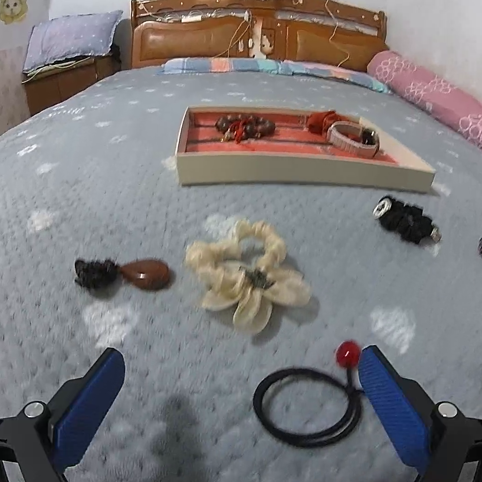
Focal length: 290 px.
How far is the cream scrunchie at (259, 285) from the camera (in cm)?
18.4
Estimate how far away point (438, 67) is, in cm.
98.0
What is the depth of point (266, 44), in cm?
141.1
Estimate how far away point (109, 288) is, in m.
0.185
